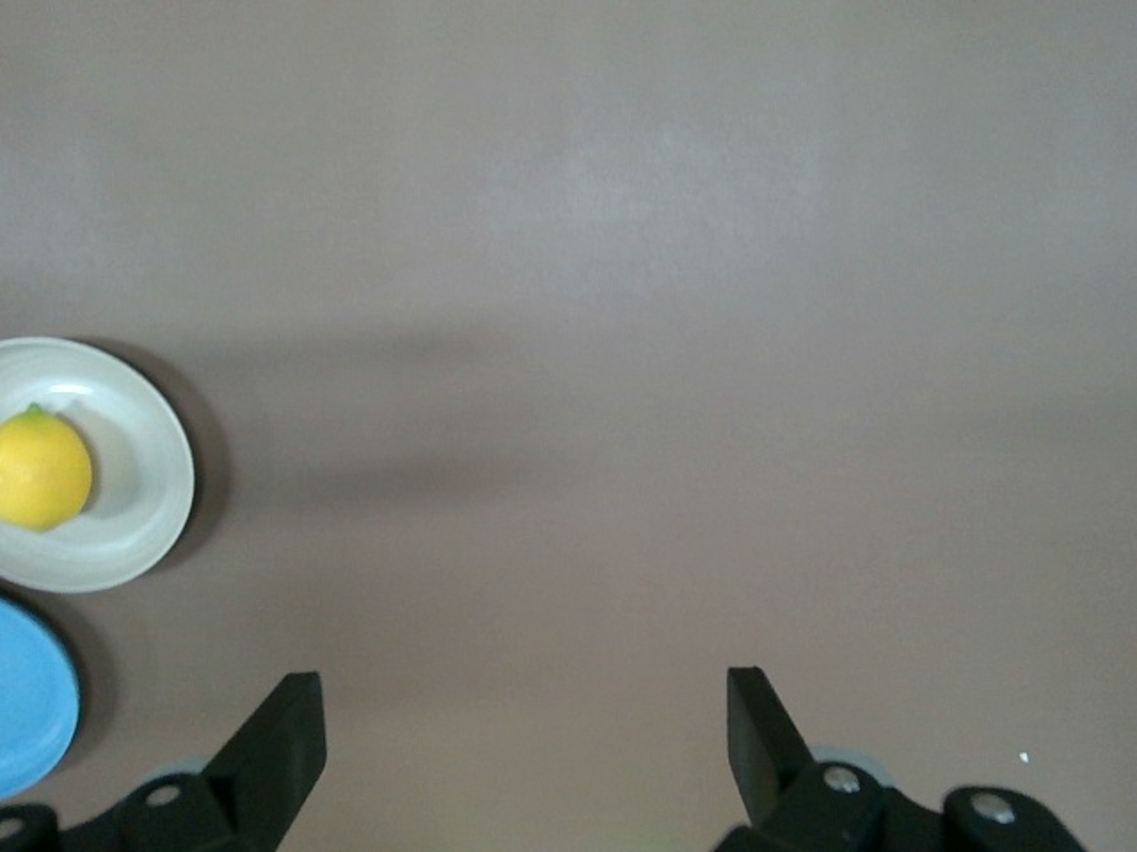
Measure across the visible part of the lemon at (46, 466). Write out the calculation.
Actual size: about 8.5 cm
Endpoints: (46, 412), (46, 529)
Size in pixels = 529 - 412 = 117 px
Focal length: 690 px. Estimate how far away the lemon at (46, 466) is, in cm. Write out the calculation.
Distance = focal length * actual size / size in pixels = 690 * 8.5 / 117 = 50.1 cm
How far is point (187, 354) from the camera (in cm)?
52.3
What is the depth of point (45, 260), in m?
0.501
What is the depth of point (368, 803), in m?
0.623
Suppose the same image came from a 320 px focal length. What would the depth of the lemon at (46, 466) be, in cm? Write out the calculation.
Distance = focal length * actual size / size in pixels = 320 * 8.5 / 117 = 23.2 cm
